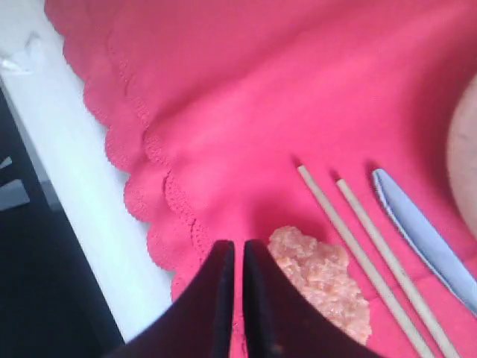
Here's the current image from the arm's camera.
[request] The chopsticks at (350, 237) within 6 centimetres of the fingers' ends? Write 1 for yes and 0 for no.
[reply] 0
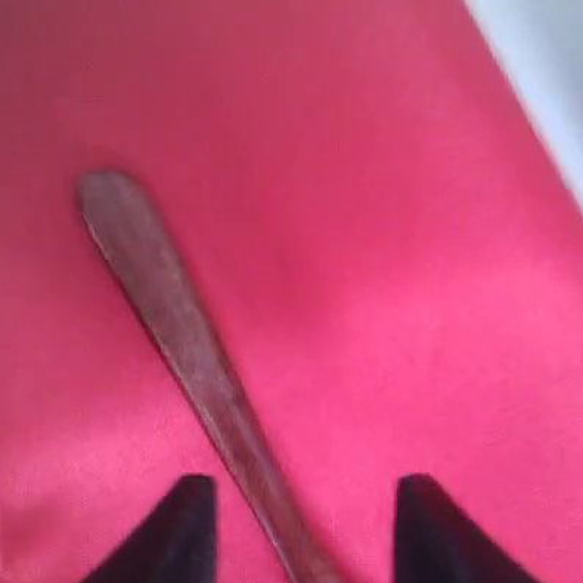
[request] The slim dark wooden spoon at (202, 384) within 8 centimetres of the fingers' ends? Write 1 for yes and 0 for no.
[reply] 1
